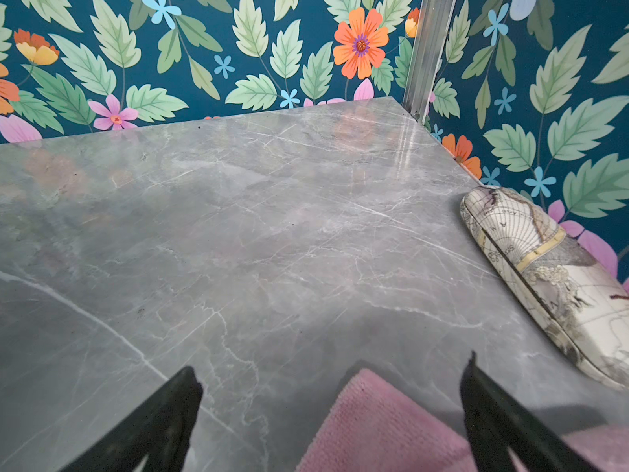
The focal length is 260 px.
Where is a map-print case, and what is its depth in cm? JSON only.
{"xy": [569, 294], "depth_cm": 16.8}
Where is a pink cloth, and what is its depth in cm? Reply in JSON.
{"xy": [381, 425], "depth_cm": 15.0}
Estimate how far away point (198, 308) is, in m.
0.20
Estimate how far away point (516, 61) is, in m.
0.30
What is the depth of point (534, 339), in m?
0.18
